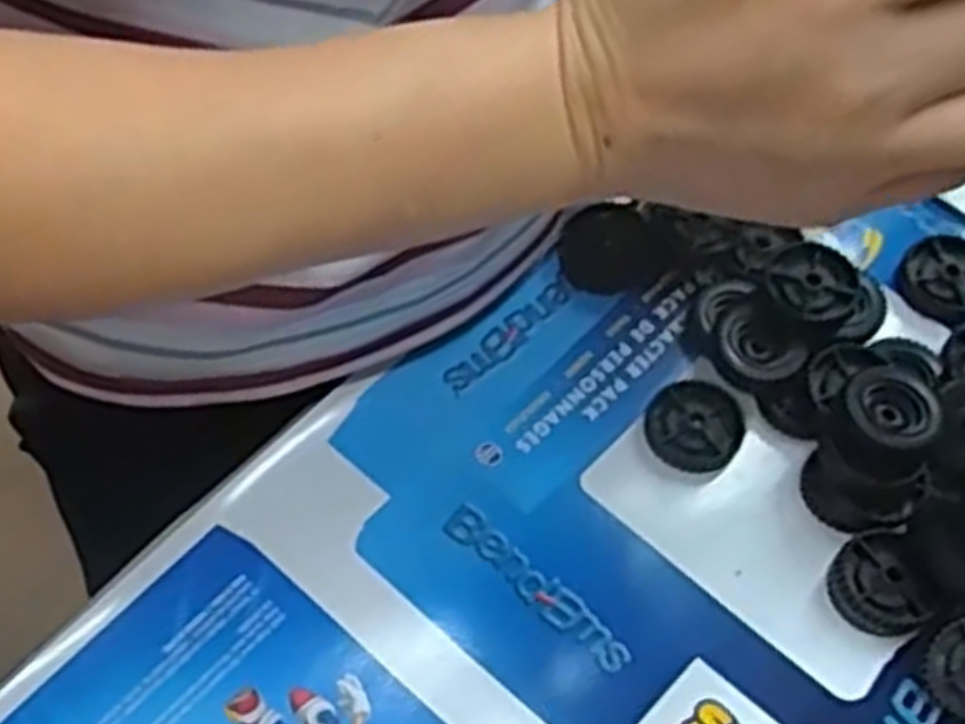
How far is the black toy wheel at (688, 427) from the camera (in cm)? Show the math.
Edges: (642, 427), (746, 427)
Physical size ≈ 4.9 cm
Apparent size = 746 - 642 = 104 px
Focal length ≈ 1160 px
Distance = focal length · physical size / apparent size = 1160 · 4.9 / 104 = 54.7 cm
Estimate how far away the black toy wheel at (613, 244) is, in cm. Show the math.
Edges: (556, 252), (671, 252)
Physical size ≈ 5.8 cm
Apparent size = 671 - 556 = 115 px
Distance = focal length · physical size / apparent size = 1160 · 5.8 / 115 = 58.5 cm
